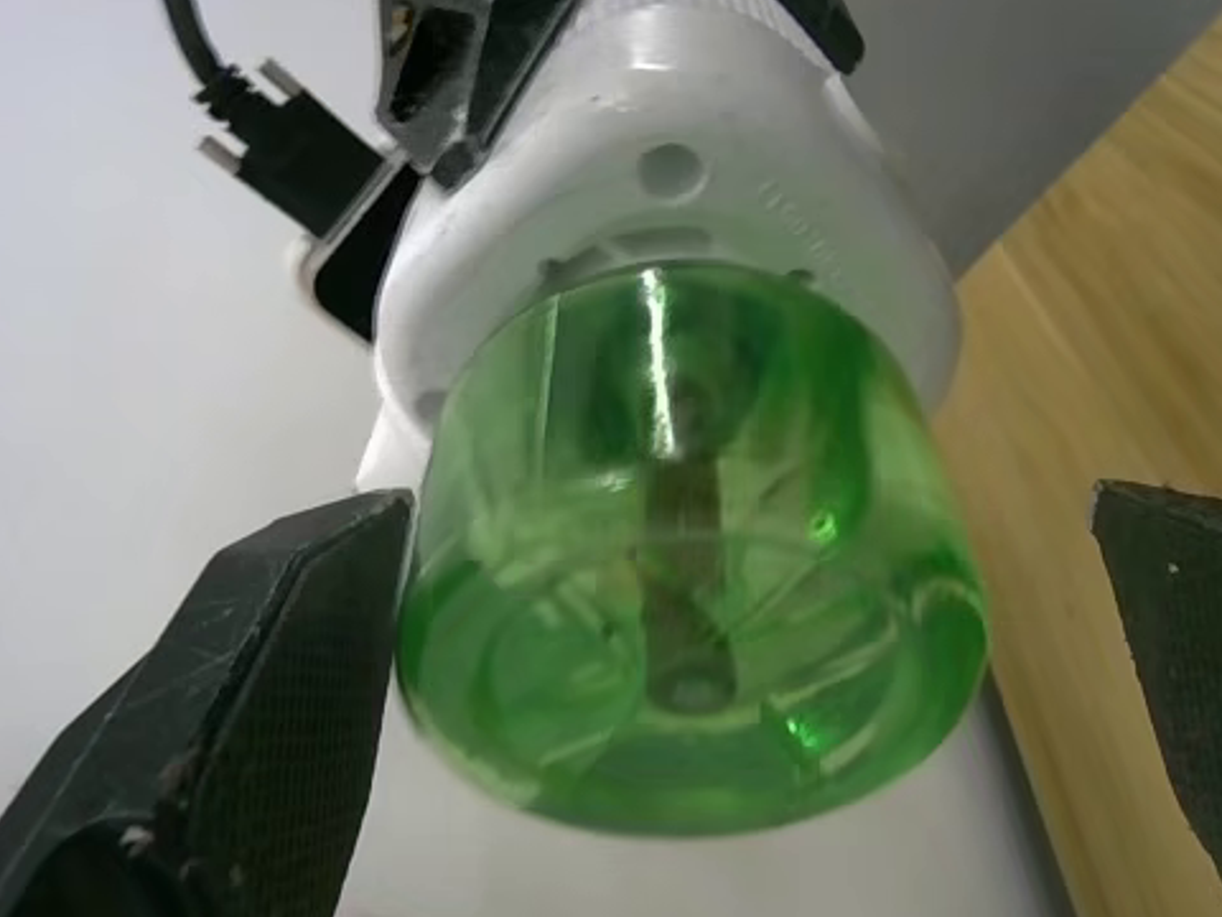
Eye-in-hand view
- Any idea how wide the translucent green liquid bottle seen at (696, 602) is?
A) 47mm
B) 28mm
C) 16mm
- A) 47mm
